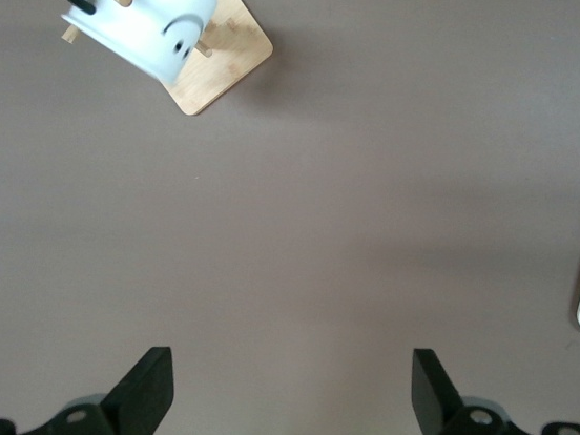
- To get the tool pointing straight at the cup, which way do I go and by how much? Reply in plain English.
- Adjust 11.3cm left and 18.8cm up.
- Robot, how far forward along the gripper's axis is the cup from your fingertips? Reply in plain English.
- Estimated 15.7cm.
